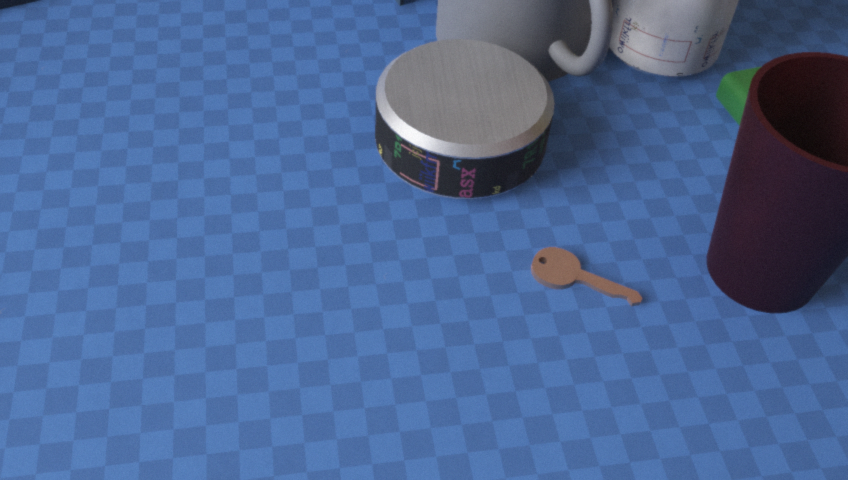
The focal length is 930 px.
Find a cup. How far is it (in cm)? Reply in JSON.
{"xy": [785, 186], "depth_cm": 34.3}
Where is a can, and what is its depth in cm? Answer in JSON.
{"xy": [462, 118], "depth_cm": 42.3}
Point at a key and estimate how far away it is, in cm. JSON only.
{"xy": [570, 273], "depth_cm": 40.7}
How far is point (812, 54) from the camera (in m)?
0.369
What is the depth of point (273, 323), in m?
0.385
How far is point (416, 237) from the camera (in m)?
0.420
